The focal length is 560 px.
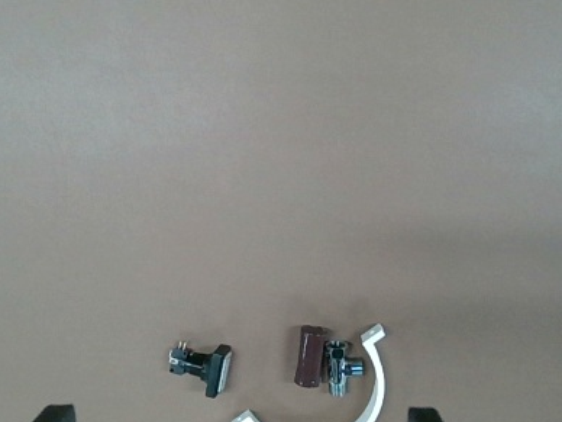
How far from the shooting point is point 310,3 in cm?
57.9

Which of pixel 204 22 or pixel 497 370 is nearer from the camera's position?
pixel 204 22

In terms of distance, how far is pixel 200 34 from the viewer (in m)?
0.581

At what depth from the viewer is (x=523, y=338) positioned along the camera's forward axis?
2.020ft

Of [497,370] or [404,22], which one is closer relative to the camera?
[404,22]

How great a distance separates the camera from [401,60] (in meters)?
0.586

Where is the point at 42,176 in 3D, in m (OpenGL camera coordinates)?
(-0.254, 0.037, -0.595)

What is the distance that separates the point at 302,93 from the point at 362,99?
6.4 cm

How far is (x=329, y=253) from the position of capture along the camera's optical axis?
605 mm

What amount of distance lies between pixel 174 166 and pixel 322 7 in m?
0.223

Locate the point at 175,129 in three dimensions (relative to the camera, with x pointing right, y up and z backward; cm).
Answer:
(-11.0, 8.5, -59.1)

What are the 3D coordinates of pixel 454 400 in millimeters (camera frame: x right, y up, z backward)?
(194, -213, -622)

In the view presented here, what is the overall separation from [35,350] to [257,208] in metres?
0.293

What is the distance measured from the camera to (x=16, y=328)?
2.005 feet

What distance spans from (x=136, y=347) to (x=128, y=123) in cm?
24.3

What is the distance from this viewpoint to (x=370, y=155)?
1.954 feet

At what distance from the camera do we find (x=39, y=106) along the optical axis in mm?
588

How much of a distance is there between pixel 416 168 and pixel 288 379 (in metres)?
0.268

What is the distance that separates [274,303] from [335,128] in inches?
7.83

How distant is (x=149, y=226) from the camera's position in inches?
23.67
